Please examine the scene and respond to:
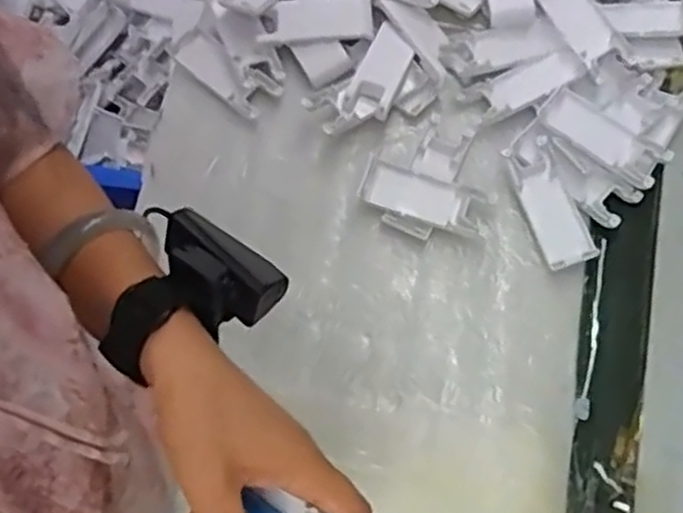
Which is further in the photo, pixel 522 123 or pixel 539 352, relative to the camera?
pixel 522 123

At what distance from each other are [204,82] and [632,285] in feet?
1.258

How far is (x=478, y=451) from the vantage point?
0.520 metres

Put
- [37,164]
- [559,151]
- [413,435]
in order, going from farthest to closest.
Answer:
[559,151] > [413,435] > [37,164]

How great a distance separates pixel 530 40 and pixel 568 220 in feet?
0.531

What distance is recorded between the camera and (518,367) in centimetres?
53.8

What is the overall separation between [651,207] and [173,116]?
39.5 cm

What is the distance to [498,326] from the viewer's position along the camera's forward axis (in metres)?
0.551

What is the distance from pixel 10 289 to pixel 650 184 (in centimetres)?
47.2

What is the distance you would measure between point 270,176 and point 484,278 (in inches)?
7.52

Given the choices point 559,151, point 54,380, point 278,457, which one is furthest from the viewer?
point 559,151

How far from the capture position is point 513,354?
0.542 m

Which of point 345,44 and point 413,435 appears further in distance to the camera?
point 345,44

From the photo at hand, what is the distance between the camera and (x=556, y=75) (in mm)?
606

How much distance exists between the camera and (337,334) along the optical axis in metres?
0.563

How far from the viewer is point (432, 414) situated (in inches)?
20.95

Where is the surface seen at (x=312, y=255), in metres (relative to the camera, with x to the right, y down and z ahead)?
(-0.022, -0.001, 0.585)

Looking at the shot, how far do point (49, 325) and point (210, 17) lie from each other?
1.323 ft

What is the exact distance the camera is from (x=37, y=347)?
11.72 inches

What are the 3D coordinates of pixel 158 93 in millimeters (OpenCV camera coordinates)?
(-190, -170, 771)

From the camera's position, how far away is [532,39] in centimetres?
62.5

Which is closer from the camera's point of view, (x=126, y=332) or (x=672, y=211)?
(x=126, y=332)

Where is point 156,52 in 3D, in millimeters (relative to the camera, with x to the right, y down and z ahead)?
(-189, -208, 757)
